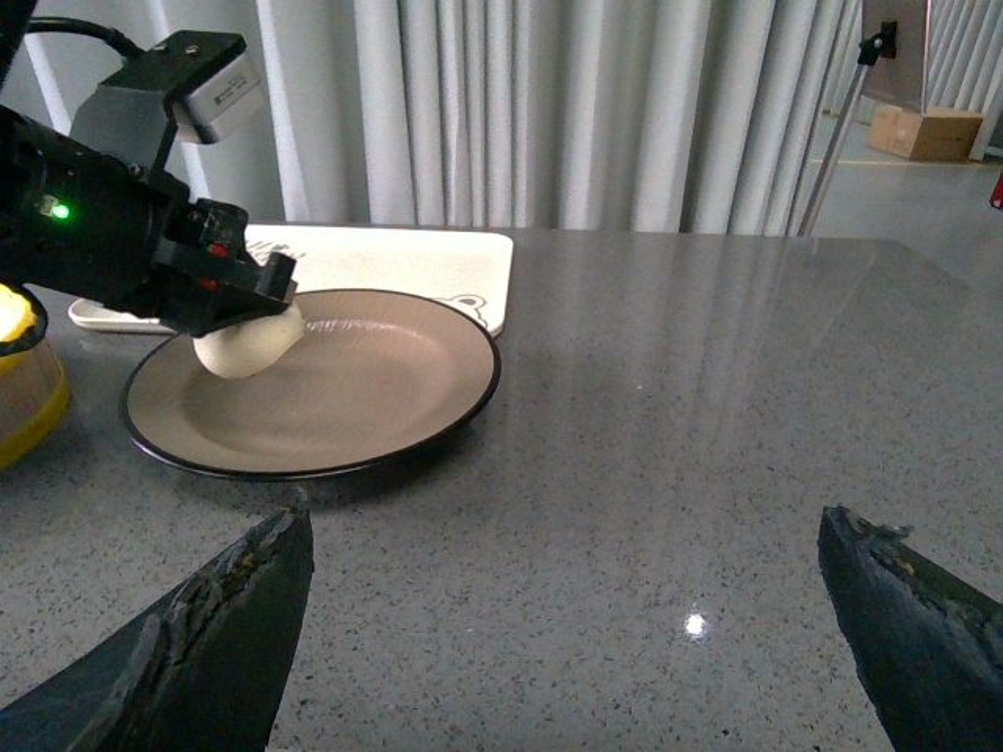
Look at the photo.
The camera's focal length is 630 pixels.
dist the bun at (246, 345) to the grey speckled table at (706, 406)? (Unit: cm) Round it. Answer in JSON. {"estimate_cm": 31}
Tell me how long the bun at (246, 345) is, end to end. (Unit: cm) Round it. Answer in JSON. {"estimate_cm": 6}
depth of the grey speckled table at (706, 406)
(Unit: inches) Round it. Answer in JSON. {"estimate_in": 17}
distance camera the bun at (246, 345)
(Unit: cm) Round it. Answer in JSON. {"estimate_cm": 35}
